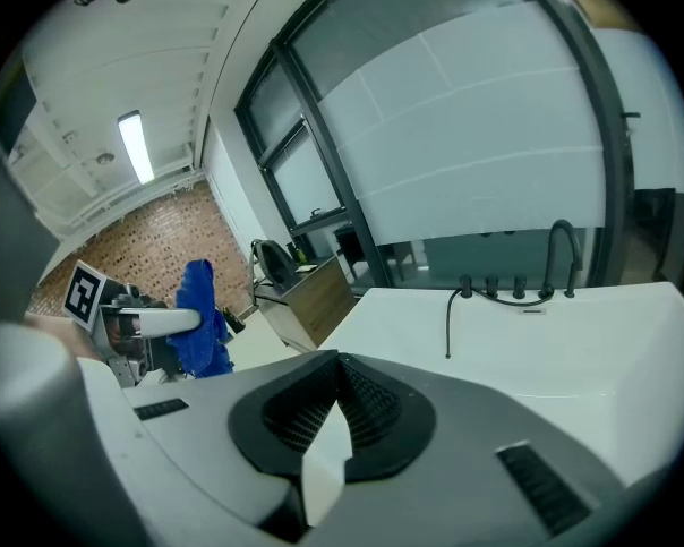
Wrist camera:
Question: Camera-to-spot at <239, 244> range? [inches] Leave out the unit.
Answer: 102.4

Question: Camera-to-spot at <428, 138> range? [inches] Leave out the unit.
Answer: 27.9

Question: Camera-to-spot at <217, 135> range? [inches] Leave out the unit.
Answer: 51.0

Question: Camera-to-spot at <296, 201> range? [inches] Leave out the unit.
Answer: 63.5

